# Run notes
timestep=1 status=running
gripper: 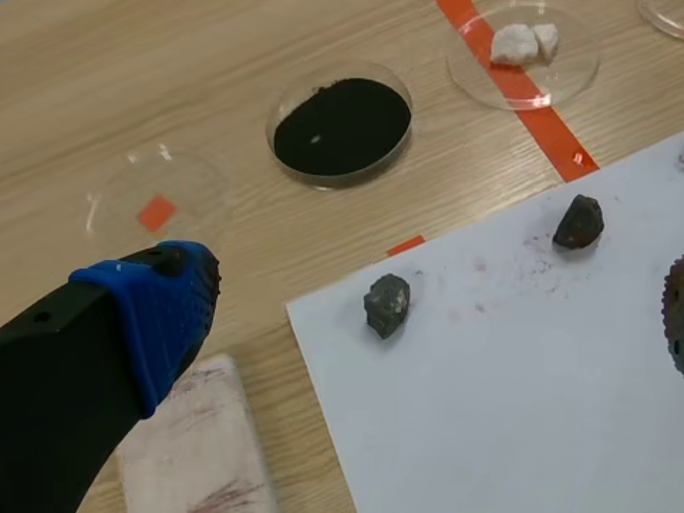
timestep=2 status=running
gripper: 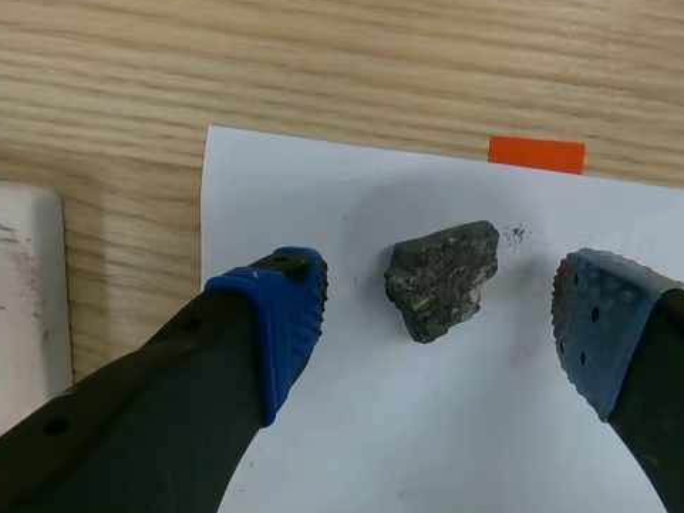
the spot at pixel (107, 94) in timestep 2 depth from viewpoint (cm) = 12.8
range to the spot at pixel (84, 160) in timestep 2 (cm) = 13.3
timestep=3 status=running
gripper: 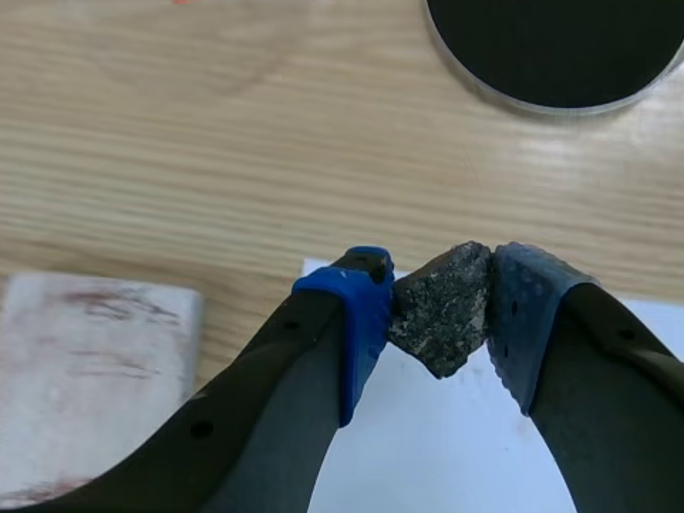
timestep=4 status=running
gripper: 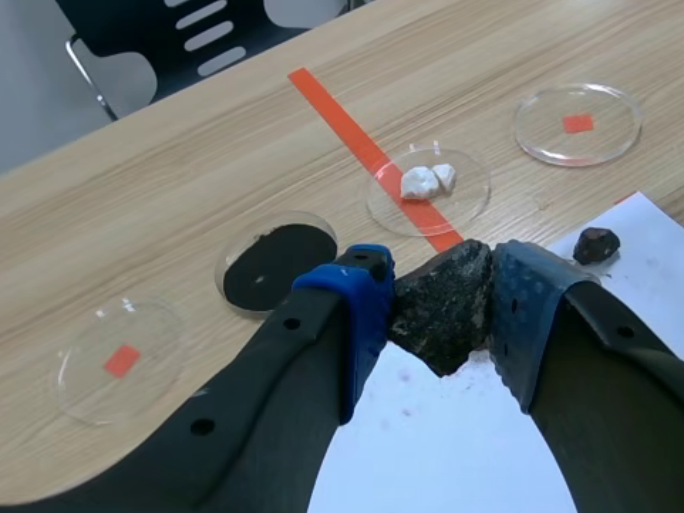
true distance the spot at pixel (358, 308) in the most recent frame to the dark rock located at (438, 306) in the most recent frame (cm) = 2.6
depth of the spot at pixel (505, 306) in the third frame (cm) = 12.6
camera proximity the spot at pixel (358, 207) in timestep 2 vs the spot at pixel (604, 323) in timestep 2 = spot at pixel (604, 323) in timestep 2
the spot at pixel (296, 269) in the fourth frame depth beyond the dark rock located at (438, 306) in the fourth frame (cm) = 26.0
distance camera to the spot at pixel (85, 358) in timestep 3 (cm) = 17.9
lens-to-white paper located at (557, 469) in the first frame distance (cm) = 22.9
